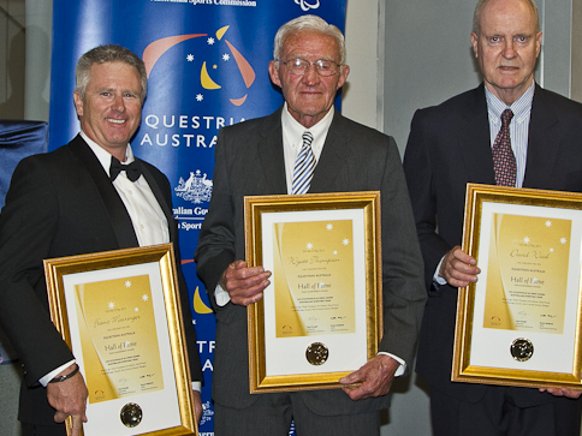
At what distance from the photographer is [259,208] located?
2.56 meters

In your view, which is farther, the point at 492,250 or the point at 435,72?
the point at 435,72

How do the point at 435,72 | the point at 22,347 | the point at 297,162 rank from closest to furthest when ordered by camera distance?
the point at 22,347, the point at 297,162, the point at 435,72

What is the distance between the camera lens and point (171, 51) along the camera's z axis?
12.6ft

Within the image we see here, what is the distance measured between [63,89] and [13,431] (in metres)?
2.08

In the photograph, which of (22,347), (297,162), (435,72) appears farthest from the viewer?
(435,72)

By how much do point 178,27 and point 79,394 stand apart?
2.12 metres

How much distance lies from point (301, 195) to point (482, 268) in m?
0.69

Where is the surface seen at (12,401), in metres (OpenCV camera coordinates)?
(-1.64, 1.08, 4.44)

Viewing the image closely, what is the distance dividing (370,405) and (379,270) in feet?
1.65

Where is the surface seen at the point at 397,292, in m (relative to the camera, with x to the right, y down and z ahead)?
(0.39, 0.27, 2.73)

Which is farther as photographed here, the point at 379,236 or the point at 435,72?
the point at 435,72

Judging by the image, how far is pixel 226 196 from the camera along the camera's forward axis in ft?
9.34

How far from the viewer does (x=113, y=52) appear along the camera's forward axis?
108 inches

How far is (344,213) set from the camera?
259 centimetres

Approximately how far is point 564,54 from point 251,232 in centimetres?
246

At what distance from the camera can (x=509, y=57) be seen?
2.82 metres

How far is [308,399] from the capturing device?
271cm

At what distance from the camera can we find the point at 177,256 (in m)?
2.83

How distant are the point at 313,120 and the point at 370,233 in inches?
21.2

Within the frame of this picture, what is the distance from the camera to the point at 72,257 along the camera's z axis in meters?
2.38

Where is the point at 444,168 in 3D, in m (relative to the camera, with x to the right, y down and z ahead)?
(0.60, -0.19, 2.92)

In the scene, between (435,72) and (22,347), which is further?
(435,72)
